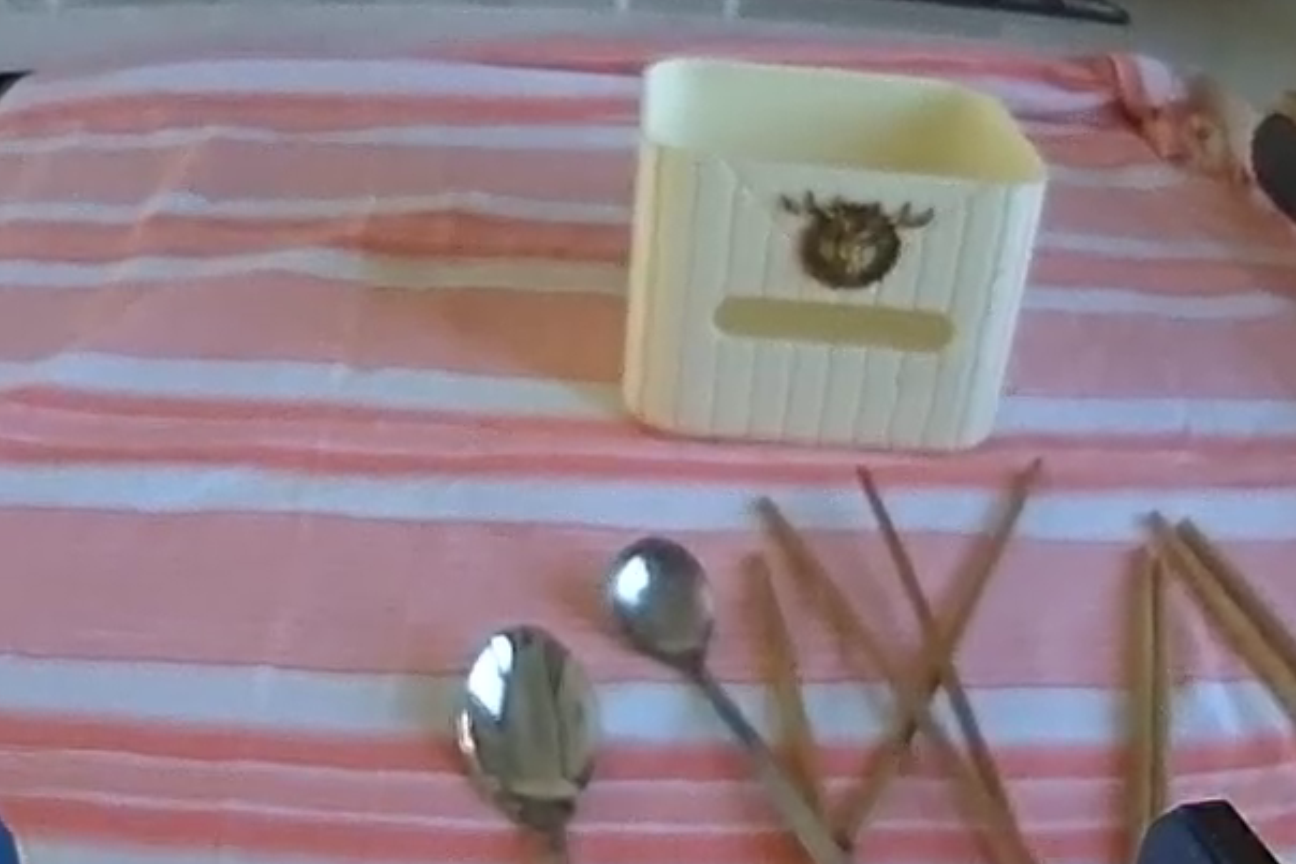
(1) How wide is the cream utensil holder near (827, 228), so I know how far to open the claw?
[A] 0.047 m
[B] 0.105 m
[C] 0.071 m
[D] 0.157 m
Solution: D
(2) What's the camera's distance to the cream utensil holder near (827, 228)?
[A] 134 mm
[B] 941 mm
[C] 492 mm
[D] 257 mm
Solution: C
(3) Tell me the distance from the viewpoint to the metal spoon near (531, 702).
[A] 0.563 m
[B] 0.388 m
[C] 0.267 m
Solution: B
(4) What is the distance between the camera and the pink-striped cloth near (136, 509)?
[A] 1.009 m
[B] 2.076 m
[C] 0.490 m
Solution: C
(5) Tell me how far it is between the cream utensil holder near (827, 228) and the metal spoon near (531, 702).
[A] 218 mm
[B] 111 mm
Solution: A
